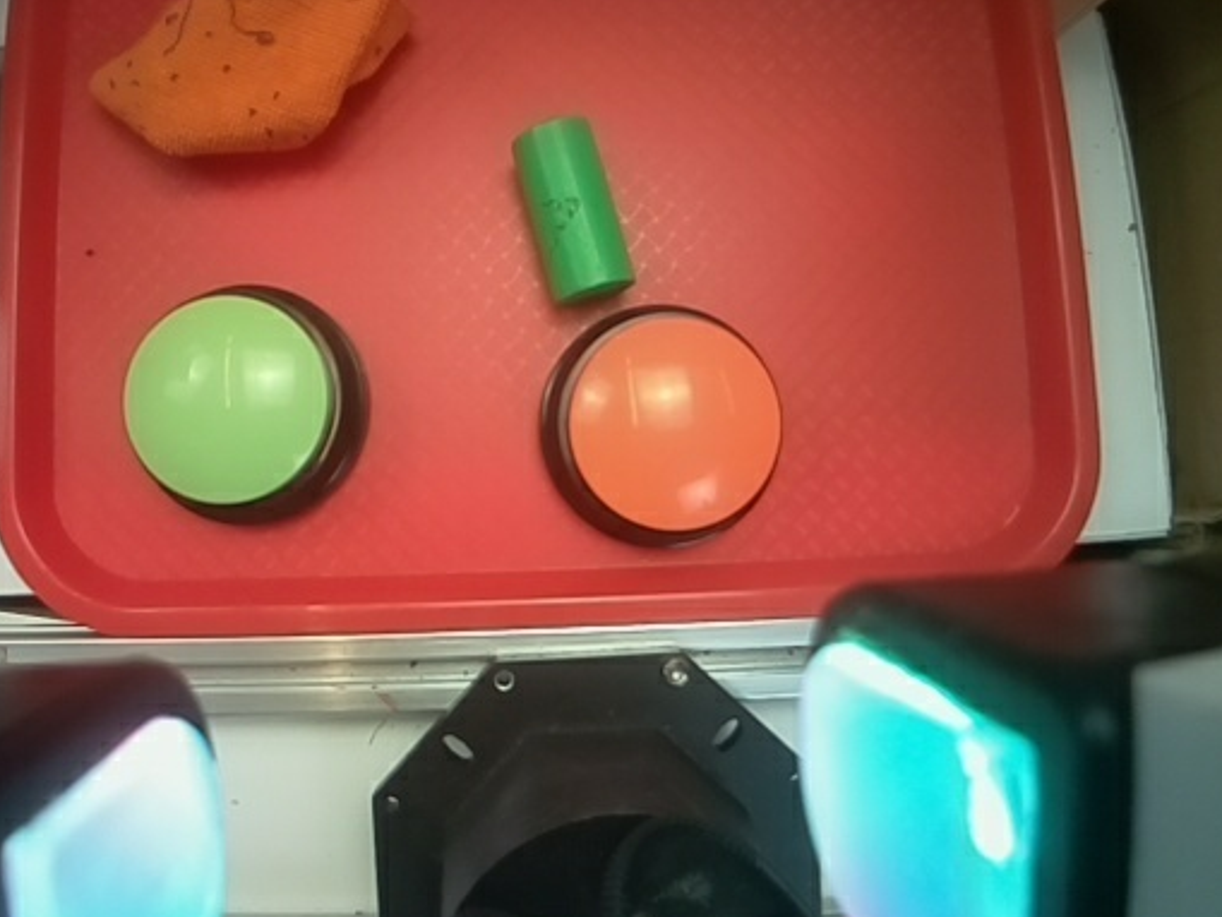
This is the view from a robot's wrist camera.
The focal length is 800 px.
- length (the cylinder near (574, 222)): 64mm.
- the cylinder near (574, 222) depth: 282mm.
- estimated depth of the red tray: 308mm.
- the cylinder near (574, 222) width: 30mm.
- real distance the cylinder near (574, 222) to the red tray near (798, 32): 126mm.
